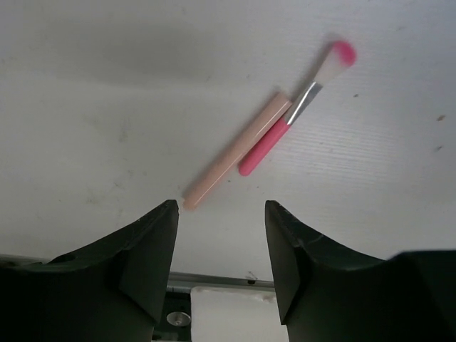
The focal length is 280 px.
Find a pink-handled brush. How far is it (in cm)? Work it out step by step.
Pixel: (340, 57)
Edges: (241, 161), (351, 45)
Size in the image = √((351 − 241)² + (161 − 45)²) = 160 px
Real size ≈ 11.5 cm
Depth = focal length × real size ÷ size in the image = 280 × 11.5 ÷ 160 = 20.1 cm
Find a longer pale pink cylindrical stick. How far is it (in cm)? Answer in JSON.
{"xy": [281, 103], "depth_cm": 20.6}
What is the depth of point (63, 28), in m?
0.189
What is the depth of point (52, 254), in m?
0.306
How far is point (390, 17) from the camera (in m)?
0.178
